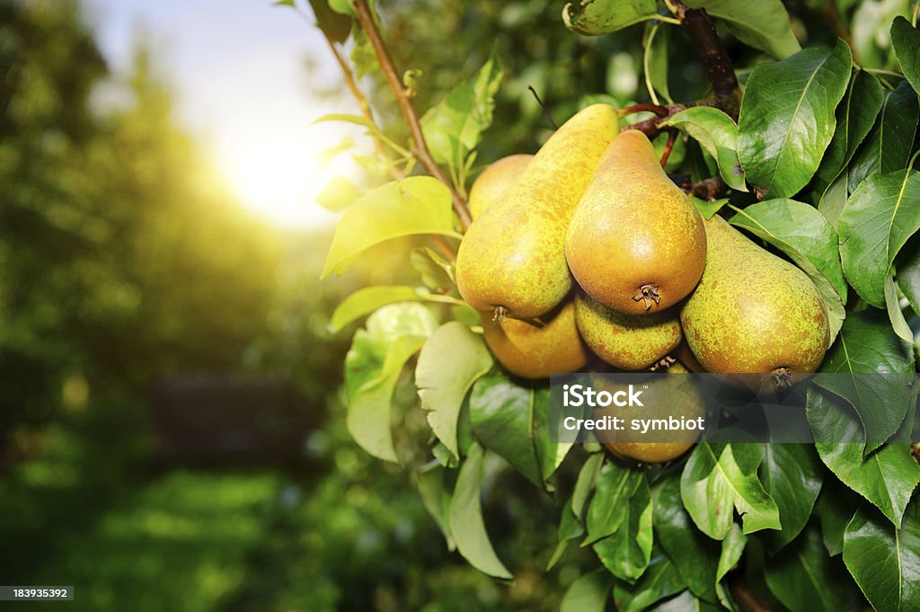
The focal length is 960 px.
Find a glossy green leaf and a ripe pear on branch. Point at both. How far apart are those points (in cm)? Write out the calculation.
Glossy green leaf: pixel (382, 371), depth ~ 55.2 cm
Ripe pear on branch: pixel (534, 224), depth ~ 42.6 cm
Offset in the image plane ~ 10.7 cm
Depth offset = 55.2 - 42.6 = 12.6 cm
Straight-line distance = sqrt(offset in the image plane**2 + depth offset**2) = sqrt(10.7**2 + 12.6**2) = 16.5 cm
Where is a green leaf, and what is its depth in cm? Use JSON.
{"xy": [791, 118], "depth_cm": 44.0}
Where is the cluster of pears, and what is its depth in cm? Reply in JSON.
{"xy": [624, 267], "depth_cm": 40.1}
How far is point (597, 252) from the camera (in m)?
0.404
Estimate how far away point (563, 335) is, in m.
0.463
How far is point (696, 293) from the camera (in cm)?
42.7
